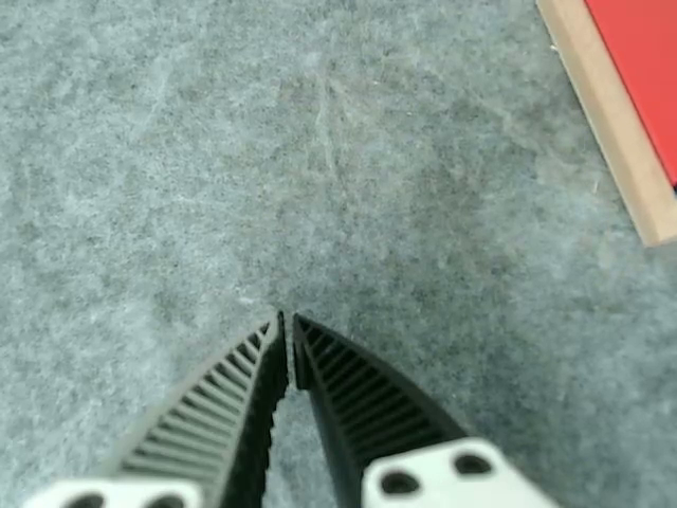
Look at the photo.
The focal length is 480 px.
Estimate the camera's range to the surface at column 107, row 67. Use inches. Answer in a sentence.
Answer: From the look of it, the surface at column 107, row 67 is 6.2 inches from the camera.
Estimate the camera's range to the surface at column 305, row 151. Use inches. Answer in a sentence.
Answer: From the look of it, the surface at column 305, row 151 is 5.9 inches from the camera.
Estimate the camera's range to the surface at column 633, row 443. Use inches. Answer in a sentence.
Answer: From the look of it, the surface at column 633, row 443 is 5.2 inches from the camera.
Estimate the camera's range to the surface at column 114, row 192. Use inches. Answer in a sentence.
Answer: From the look of it, the surface at column 114, row 192 is 5.9 inches from the camera.
Estimate the camera's range to the surface at column 151, row 98. Use inches. Answer in a sentence.
Answer: From the look of it, the surface at column 151, row 98 is 6.1 inches from the camera.
Estimate the camera's range to the surface at column 116, row 156. Use inches. Answer in a sentence.
Answer: From the look of it, the surface at column 116, row 156 is 6.0 inches from the camera.
